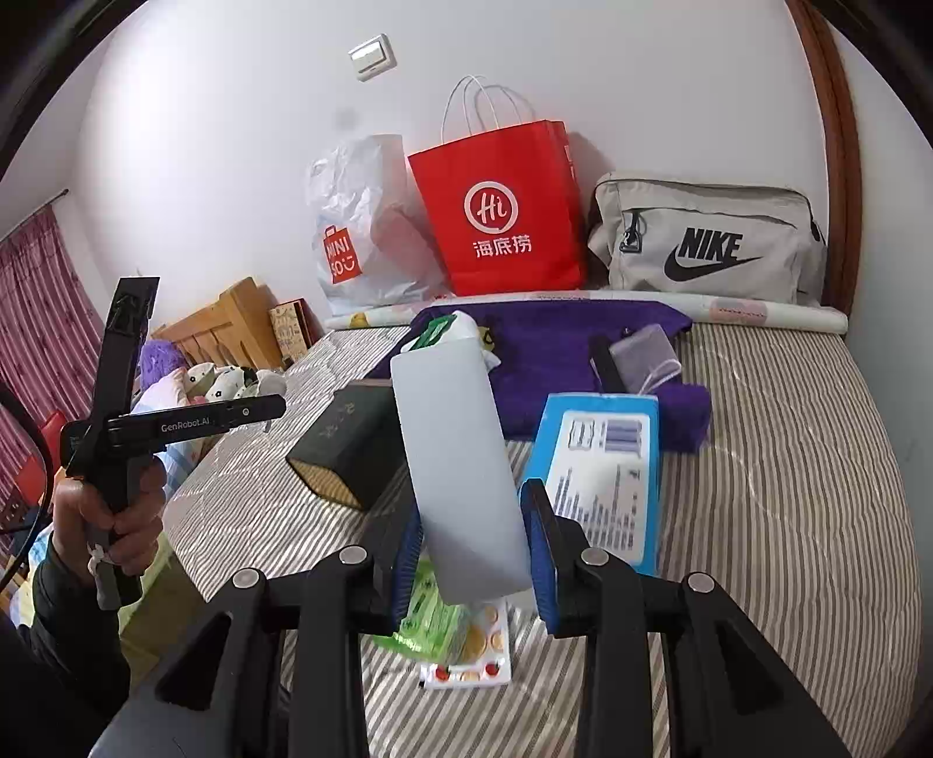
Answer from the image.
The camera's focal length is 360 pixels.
Prompt: Which side of the blue tissue pack, right or left, should a spoon go if it must sit between the blue tissue pack and the white foam block at (452, 432) in the picture?
Response: left

Prompt: Suppose a depth sensor's output is colored so far things are bright and near things are dark. Which of the white foam block at (452, 432) or the blue tissue pack shows up darker?
Response: the white foam block

Prompt: To widen the gap between the blue tissue pack and the white foam block at (452, 432) by nudging only the white foam block at (452, 432), which side of the white foam block at (452, 432) do you touch, left or right, in the camera's view?
Response: right

